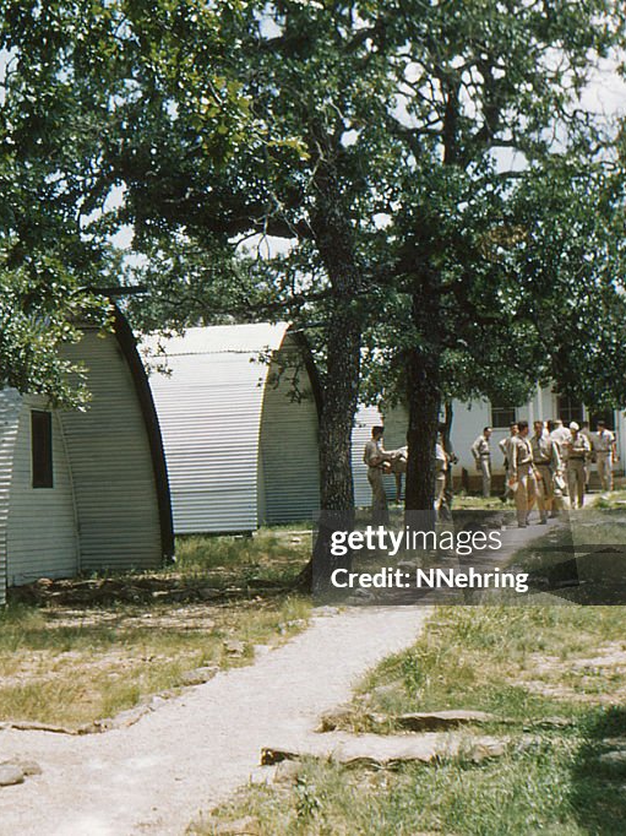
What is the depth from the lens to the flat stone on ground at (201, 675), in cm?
1048.4
